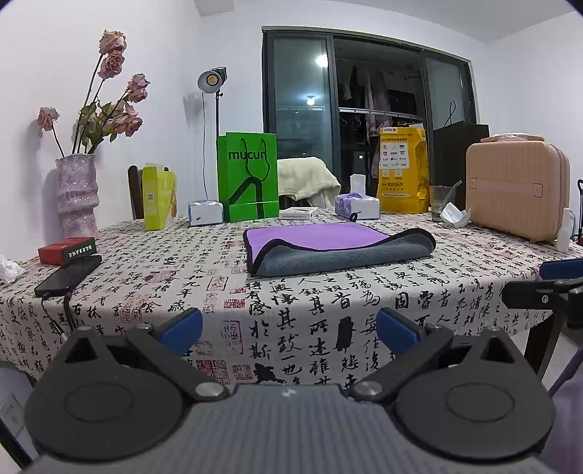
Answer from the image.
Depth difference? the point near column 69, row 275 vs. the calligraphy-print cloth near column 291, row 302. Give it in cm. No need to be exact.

5

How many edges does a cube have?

Twelve edges

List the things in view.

There are flowers in a vase, small boxes, green and yellow bags, purple and dark grey fabric, a pinkish-tan case, a patterned tablecloth and a wardrobe with clothes.

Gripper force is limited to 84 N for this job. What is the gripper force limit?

The gripper force limit is 84 N.

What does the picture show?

A robot gripper faces a table with a black-and-white patterned cloth, holding a vase of flowers, bags, small boxes, folded fabric and a case.

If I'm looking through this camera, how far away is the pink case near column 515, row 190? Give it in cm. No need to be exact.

47

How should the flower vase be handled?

Grip gently and keep it upright.

